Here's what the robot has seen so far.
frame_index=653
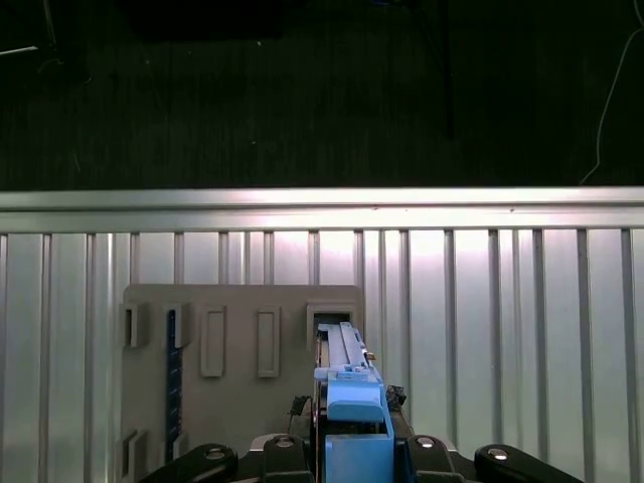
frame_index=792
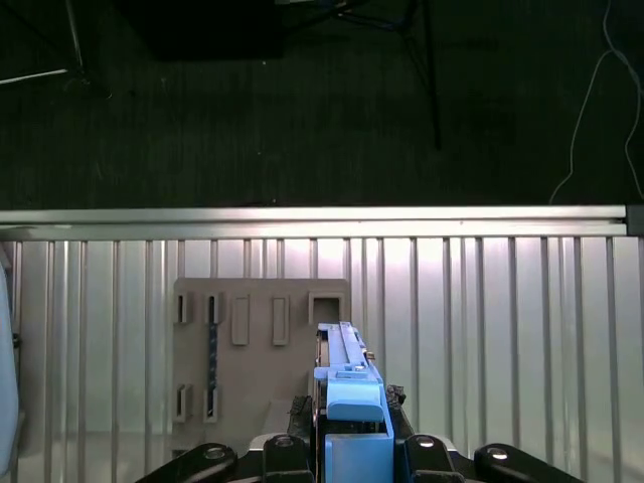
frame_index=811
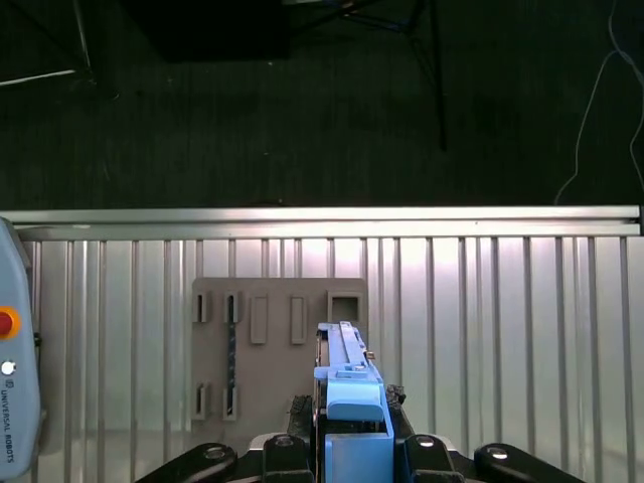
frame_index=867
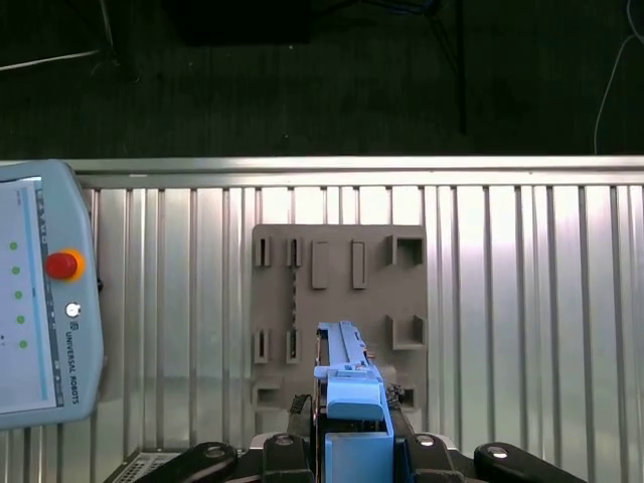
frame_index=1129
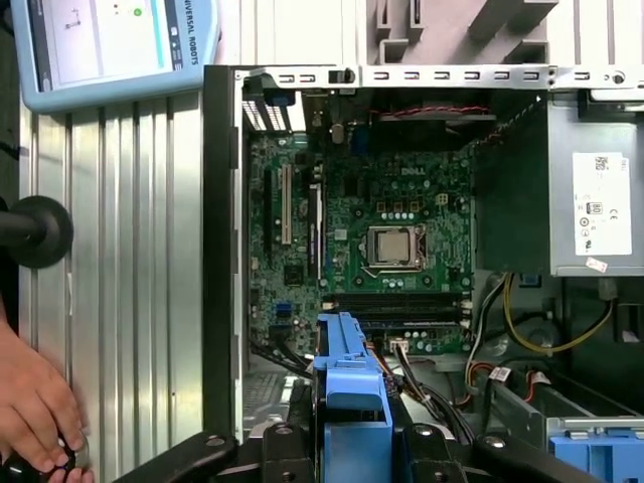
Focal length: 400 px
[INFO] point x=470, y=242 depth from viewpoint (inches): 17.4
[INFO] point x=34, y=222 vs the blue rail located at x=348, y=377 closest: blue rail located at x=348, y=377
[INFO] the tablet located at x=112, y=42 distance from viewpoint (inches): 17.0
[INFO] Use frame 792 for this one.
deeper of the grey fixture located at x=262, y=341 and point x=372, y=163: point x=372, y=163
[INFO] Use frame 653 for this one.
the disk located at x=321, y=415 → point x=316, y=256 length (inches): 8.7
